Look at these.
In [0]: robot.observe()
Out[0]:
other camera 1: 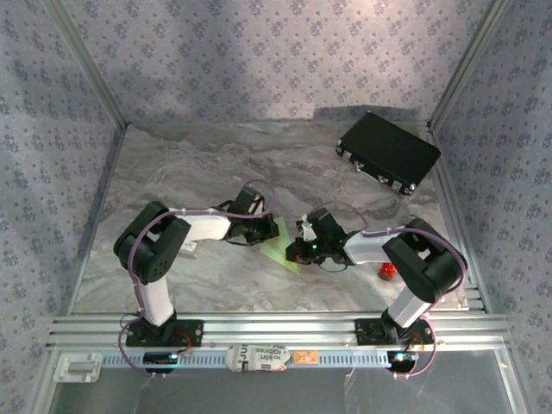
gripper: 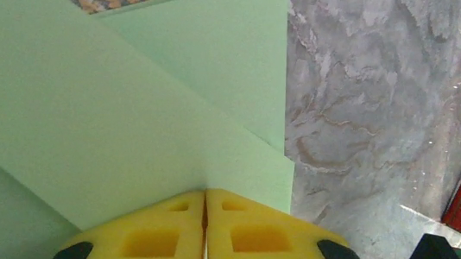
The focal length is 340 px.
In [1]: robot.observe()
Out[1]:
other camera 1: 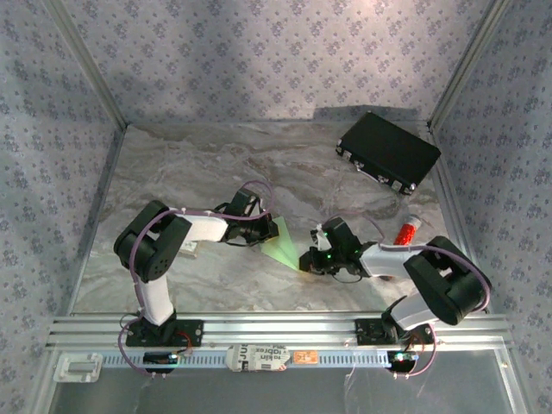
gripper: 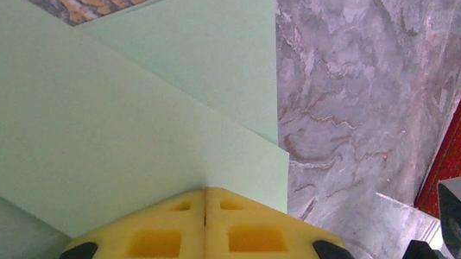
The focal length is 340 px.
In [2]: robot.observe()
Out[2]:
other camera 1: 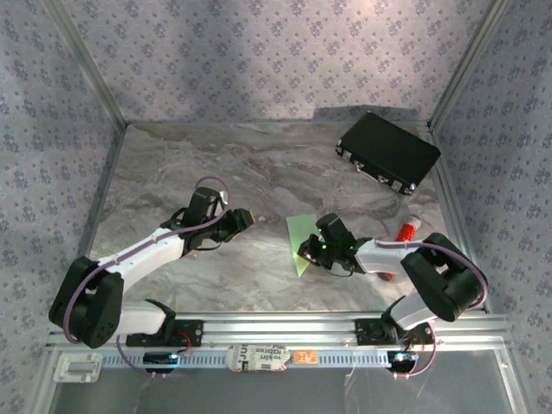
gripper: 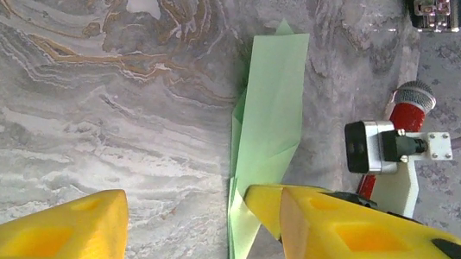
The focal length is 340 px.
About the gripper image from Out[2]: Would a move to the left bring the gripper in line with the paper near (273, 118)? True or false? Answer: false
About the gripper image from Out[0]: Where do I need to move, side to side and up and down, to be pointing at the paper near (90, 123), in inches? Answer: 0.8 inches to the left and 1.5 inches up
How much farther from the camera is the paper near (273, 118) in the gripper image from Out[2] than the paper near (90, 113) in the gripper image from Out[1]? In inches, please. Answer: 8.2 inches
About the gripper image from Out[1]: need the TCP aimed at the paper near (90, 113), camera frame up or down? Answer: up
